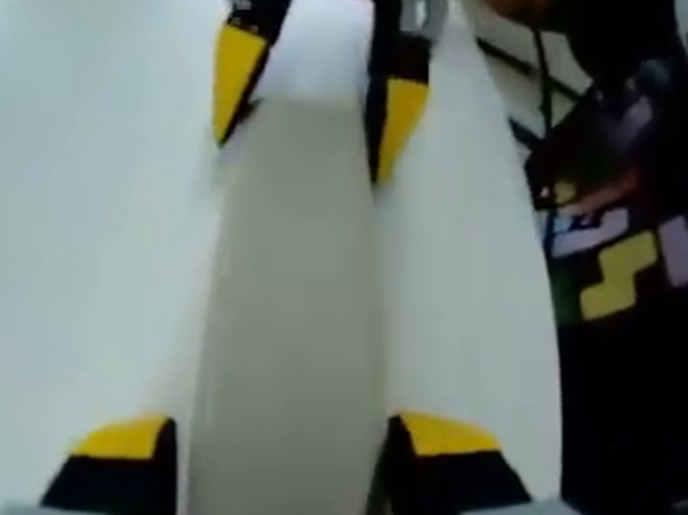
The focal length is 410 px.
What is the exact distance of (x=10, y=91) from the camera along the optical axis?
0.528 feet

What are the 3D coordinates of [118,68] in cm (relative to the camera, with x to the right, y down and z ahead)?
(-13.2, -11.4, 19.4)

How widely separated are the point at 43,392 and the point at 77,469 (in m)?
0.06

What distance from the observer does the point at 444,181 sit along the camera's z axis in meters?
0.23

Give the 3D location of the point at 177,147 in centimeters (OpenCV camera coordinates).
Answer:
(-8.0, -5.4, 17.8)

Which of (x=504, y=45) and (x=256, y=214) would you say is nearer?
(x=256, y=214)

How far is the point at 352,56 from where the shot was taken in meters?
0.27

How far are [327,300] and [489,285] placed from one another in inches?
4.46

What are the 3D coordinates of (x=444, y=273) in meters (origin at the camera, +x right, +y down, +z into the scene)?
(0.049, 0.008, 0.190)

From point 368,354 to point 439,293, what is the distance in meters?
0.09

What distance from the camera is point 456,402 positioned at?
0.16 m

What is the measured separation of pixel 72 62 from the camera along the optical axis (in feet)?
0.61

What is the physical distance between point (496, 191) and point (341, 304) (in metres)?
0.17

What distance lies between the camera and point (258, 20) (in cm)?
14.6

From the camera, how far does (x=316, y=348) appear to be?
10.6 centimetres

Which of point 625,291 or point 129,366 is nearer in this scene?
point 129,366

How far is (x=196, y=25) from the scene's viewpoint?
0.24 meters

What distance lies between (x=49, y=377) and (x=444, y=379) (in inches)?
6.15

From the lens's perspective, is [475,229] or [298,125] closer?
[298,125]

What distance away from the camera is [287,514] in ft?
0.27

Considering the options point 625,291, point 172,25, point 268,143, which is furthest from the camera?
point 172,25

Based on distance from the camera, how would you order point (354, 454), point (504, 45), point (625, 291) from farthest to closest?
1. point (504, 45)
2. point (625, 291)
3. point (354, 454)
